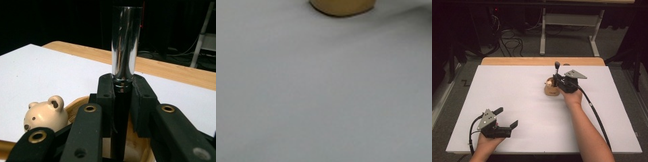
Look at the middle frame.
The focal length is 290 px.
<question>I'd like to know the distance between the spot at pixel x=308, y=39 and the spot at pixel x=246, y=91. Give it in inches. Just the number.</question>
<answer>3.6</answer>
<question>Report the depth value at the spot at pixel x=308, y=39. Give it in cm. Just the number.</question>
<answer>27.9</answer>
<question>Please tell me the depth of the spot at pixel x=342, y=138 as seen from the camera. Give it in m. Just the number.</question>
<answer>0.191</answer>
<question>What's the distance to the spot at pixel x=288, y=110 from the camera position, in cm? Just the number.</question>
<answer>20.4</answer>
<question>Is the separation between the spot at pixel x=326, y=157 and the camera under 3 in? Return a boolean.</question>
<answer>false</answer>
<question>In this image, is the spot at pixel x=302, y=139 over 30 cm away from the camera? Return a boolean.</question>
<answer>false</answer>
